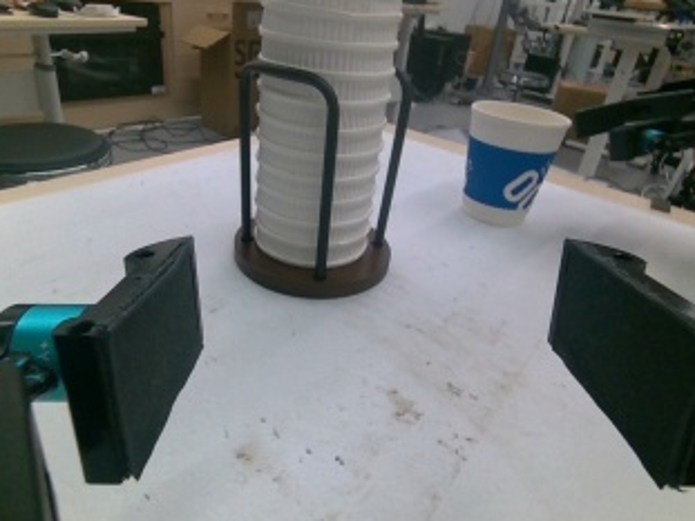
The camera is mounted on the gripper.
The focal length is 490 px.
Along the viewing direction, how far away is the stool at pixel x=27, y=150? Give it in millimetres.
Roughly 1023mm.
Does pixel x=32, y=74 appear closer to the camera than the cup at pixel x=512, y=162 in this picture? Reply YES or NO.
NO
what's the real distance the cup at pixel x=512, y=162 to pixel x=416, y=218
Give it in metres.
The distance is about 0.089m.
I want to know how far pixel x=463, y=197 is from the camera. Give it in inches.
Somewhere near 17.4in.
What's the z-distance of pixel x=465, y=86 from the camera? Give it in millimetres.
It's roughly 3858mm from the lens.
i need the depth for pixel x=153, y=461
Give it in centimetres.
That's 18.8cm.
